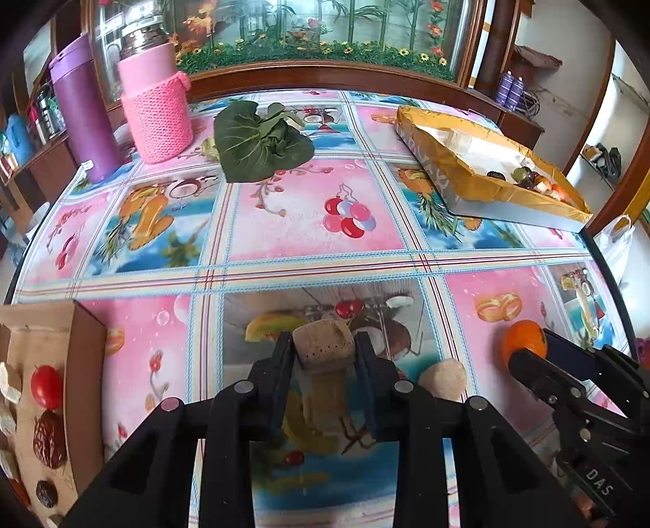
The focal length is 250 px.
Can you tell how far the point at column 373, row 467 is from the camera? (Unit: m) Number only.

0.096

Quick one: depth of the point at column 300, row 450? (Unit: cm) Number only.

10.0

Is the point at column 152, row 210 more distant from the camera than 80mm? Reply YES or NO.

YES.

